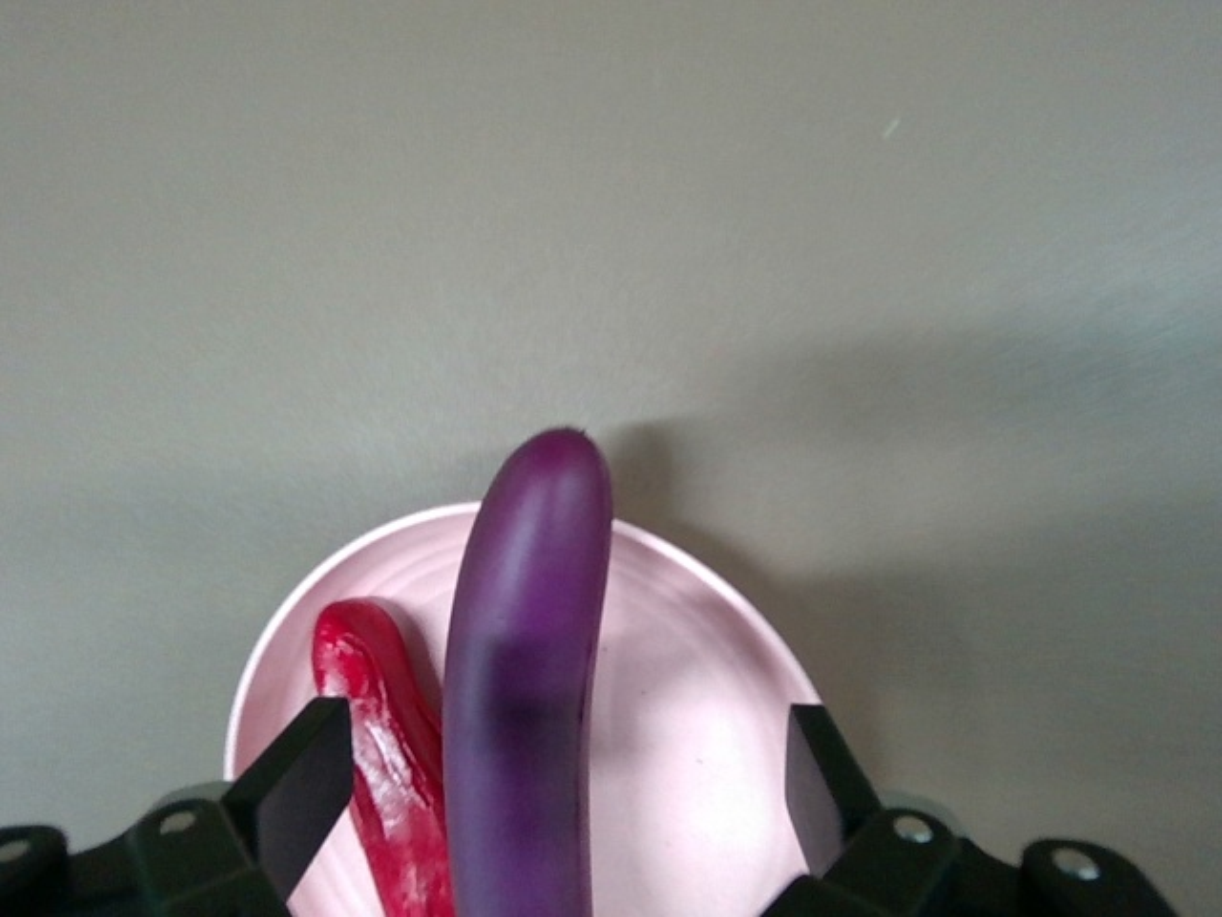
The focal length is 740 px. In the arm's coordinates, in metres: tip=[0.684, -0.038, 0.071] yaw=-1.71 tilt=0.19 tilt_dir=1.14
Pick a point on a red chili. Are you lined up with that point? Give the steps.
Red chili: pixel (382, 753)
Going straight down, the gripper lands at: (587, 718)
Error right in the picture ≈ -0.069 m
Error up in the picture ≈ -0.024 m
Picture right, in the arm's axes = (cos(yaw), sin(yaw)) = (cos(-1.71), sin(-1.71)) = (-0.139, -0.990)
Picture up, in the arm's axes = (-sin(yaw), cos(yaw)) = (0.990, -0.139)
Move = error right × picture right + error up × picture up = -0.069 × (-0.139, -0.990) + (-0.024) × (0.990, -0.139) = (-0.014, 0.072) m
Target = tip + move = (0.684, -0.038) + (-0.014, 0.072) = (0.670, 0.034) m
Distance to move = √((-0.014)² + 0.072²) = 0.073 m
Lined up (within 0.02 m)? 0.073 ≥ 0.02, so no
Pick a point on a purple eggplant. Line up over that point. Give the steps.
Purple eggplant: pixel (526, 667)
Going straight down, the gripper lands at: (587, 718)
Error right in the picture ≈ -0.011 m
Error up in the picture ≈ 0.017 m
Picture right, in the arm's axes = (cos(yaw), sin(yaw)) = (cos(-1.71), sin(-1.71)) = (-0.139, -0.990)
Picture up, in the arm's axes = (-sin(yaw), cos(yaw)) = (0.990, -0.139)
Move = error right × picture right + error up × picture up = -0.011 × (-0.139, -0.990) + 0.017 × (0.990, -0.139) = (0.018, 0.009) m
Target = tip + move = (0.684, -0.038) + (0.018, 0.009) = (0.702, -0.029) m
Distance to move = √(0.018² + 0.009²) = 0.02012 m
Already lined up (within 0.02 m)? 0.02012 ≥ 0.02, so no
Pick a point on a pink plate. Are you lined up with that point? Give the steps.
Pink plate: pixel (707, 707)
Going straight down, the gripper lands at: (587, 718)
Error right in the picture ≈ 0.025 m
Error up in the picture ≈ -0.016 m
Picture right, in the arm's axes = (cos(yaw), sin(yaw)) = (cos(-1.71), sin(-1.71)) = (-0.139, -0.990)
Picture up, in the arm's axes = (-sin(yaw), cos(yaw)) = (0.990, -0.139)
Move = error right × picture right + error up × picture up = 0.025 × (-0.139, -0.990) + (-0.016) × (0.990, -0.139) = (-0.019, -0.023) m
Target = tip + move = (0.684, -0.038) + (-0.019, -0.023) = (0.665, -0.061) m
Distance to move = √((-0.019)² + (-0.023)²) = 0.030 m
Lined up (within 0.02 m)? 0.030 ≥ 0.02, so no
